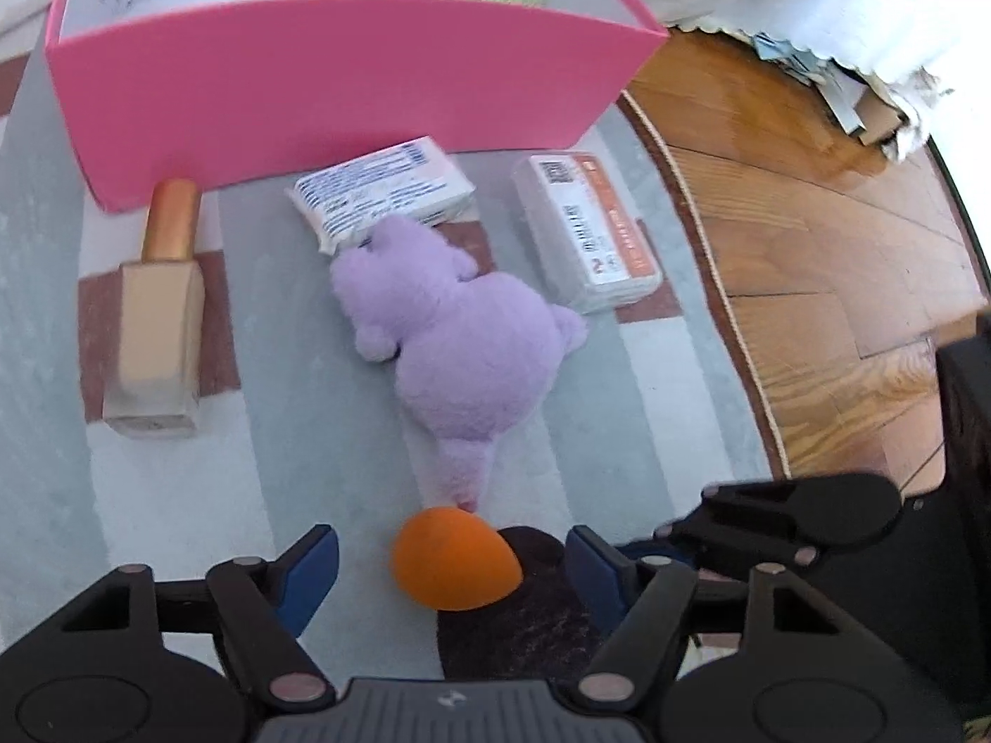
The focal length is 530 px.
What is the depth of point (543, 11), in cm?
17.5
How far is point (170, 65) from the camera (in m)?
0.140
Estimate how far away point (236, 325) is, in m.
0.214
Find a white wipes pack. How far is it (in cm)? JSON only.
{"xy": [384, 189], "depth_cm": 22.6}
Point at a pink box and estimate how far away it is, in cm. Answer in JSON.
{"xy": [344, 84], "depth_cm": 18.9}
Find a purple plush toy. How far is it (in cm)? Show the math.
Pixel: (464, 338)
Endpoints: (335, 295), (527, 417)
Apparent size = sqrt((527 - 335)**2 + (417 - 295)**2) = 227 px
Real size ~ 9.3 cm
Depth = focal length * real size / apparent size = 530 * 9.3 / 227 = 21.7 cm
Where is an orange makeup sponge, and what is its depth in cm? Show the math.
Pixel: (452, 561)
Endpoints: (419, 603), (488, 524)
Apparent size = sqrt((488 - 419)**2 + (603 - 524)**2) = 105 px
Real size ~ 4.0 cm
Depth = focal length * real size / apparent size = 530 * 4.0 / 105 = 20.2 cm
